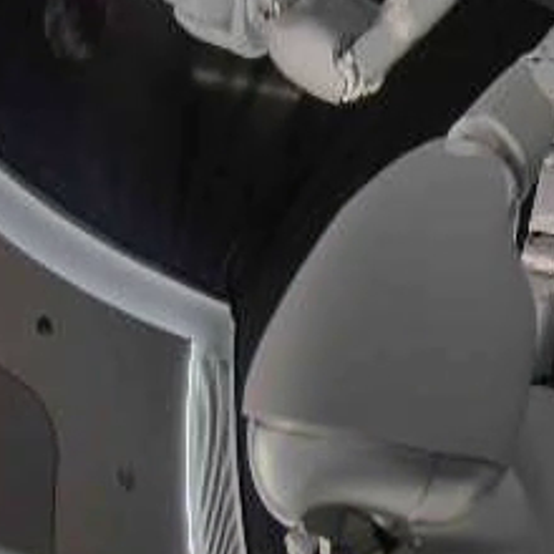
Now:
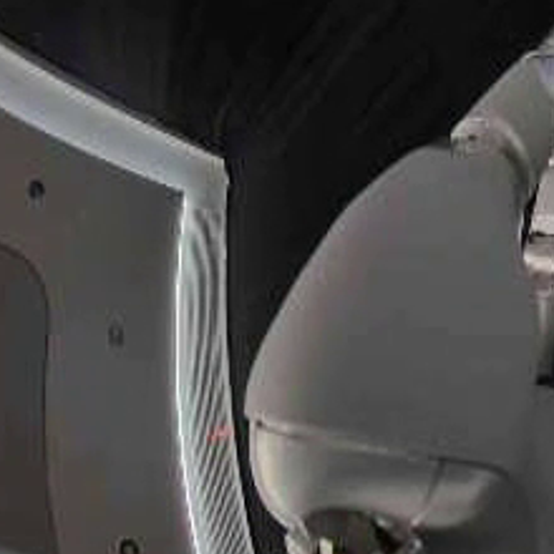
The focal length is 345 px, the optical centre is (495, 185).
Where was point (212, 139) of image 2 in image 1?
[218, 288]
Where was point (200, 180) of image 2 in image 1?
[207, 328]
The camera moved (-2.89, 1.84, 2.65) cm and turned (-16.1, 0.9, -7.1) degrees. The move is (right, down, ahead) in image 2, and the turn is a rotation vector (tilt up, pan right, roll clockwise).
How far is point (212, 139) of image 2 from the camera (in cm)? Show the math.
Same point in image 1: (218, 288)
Lens distortion: too large to triangulate
Depth: about 123.4 cm
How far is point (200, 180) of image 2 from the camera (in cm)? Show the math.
Same point in image 1: (207, 328)
Lens distortion: too large to triangulate
Depth: about 114.1 cm
